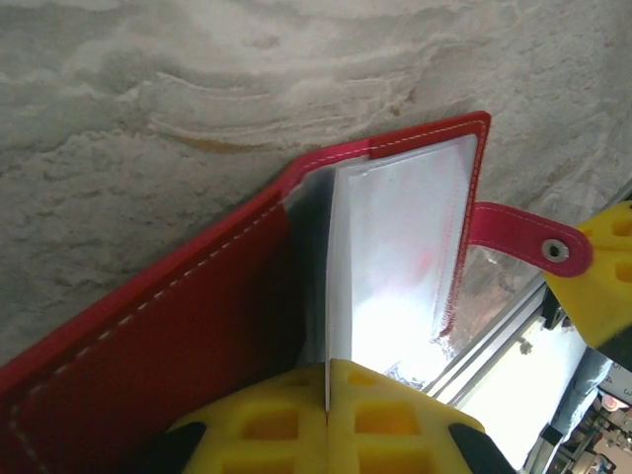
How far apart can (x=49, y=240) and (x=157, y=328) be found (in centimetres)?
2.5

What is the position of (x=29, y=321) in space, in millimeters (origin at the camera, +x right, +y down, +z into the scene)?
(-56, 16, 73)

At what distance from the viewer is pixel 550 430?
680 millimetres

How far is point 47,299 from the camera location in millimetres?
74

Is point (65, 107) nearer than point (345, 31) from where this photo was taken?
Yes

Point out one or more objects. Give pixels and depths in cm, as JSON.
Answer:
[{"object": "red cover", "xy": [168, 336], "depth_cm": 7.3}]

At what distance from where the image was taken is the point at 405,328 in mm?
155

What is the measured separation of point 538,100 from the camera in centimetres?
17.0

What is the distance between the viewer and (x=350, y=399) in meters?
0.070

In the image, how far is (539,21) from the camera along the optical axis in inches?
5.71

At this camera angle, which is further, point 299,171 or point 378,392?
point 299,171

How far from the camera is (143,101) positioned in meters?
0.071

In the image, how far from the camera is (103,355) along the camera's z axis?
0.210 ft

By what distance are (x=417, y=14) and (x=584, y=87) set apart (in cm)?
14.3

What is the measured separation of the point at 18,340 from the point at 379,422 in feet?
0.230

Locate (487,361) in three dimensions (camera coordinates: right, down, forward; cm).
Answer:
(12.4, 9.3, 28.8)

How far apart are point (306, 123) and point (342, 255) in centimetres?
3.6
